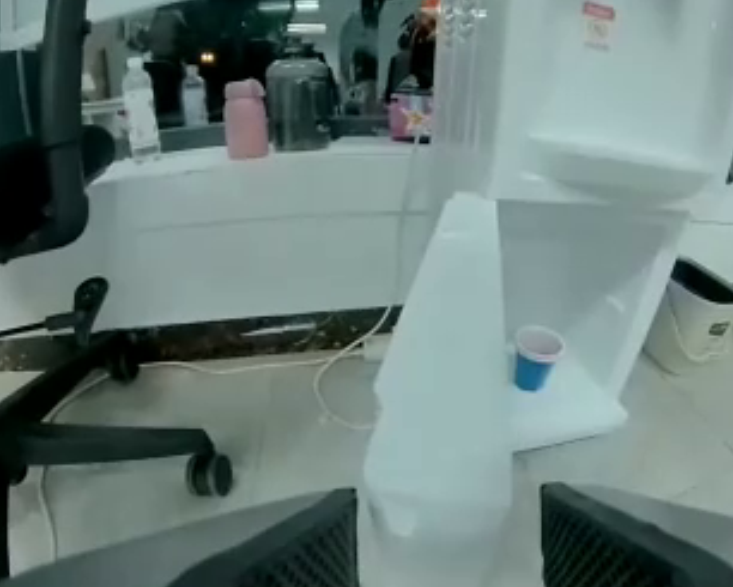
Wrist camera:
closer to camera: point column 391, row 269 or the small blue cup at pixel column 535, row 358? The small blue cup at pixel column 535, row 358.
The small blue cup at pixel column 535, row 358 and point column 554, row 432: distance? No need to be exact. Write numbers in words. One hundred nineteen millimetres.
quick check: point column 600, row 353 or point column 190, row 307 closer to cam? Point column 600, row 353.
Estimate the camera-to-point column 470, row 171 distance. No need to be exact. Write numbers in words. Three hundred thirty-eight millimetres.
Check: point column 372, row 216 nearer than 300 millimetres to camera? Nope.
